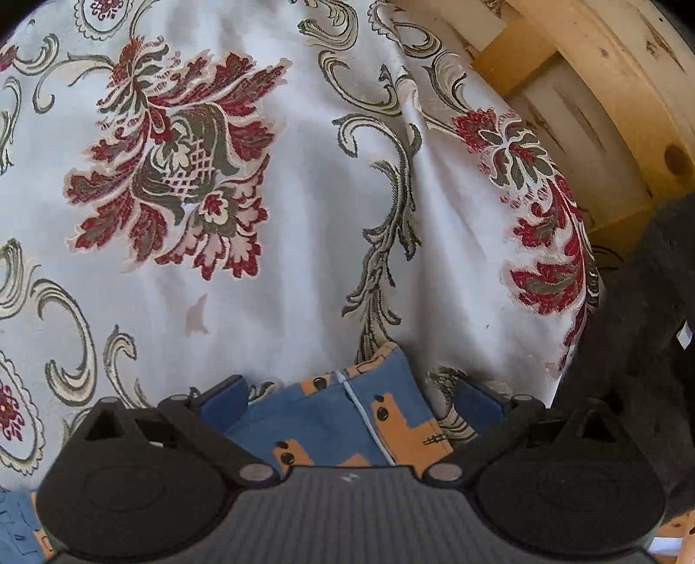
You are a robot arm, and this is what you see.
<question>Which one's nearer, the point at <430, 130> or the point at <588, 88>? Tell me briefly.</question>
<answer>The point at <430, 130> is closest.</answer>
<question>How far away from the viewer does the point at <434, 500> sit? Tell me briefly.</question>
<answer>The depth is 4.9 cm.</answer>
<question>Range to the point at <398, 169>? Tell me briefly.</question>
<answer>That's 14.5 cm.</answer>
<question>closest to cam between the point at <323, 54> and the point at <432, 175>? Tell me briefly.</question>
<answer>Going with the point at <432, 175>.</answer>
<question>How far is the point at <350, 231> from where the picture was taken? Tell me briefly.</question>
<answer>Approximately 16.1 cm.</answer>
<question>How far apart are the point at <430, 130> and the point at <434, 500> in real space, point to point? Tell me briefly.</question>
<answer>That's roughly 14.6 cm.</answer>
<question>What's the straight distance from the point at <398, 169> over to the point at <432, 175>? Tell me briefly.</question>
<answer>Best guess: 1.9 cm.</answer>
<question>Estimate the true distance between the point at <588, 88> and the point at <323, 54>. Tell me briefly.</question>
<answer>Around 21.0 cm, point to point.</answer>
